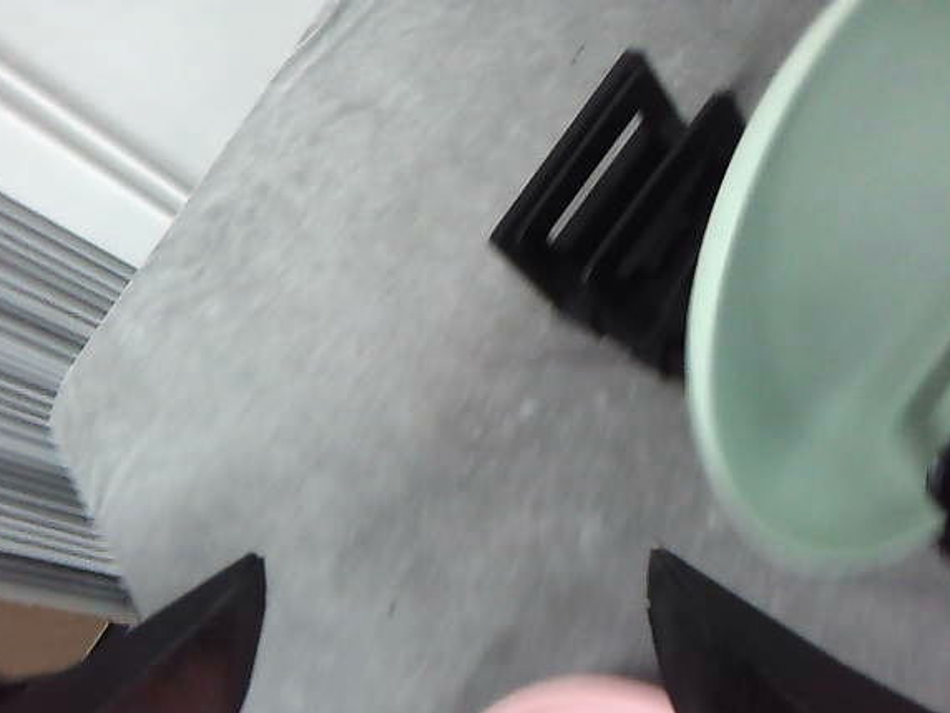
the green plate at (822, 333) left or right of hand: right
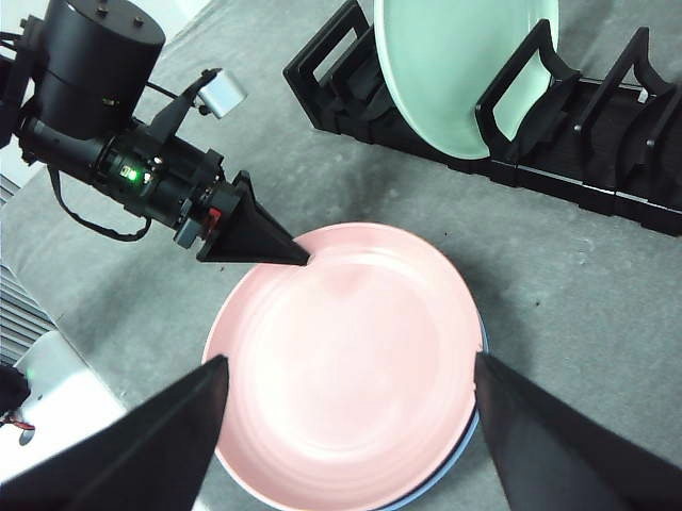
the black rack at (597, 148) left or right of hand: right
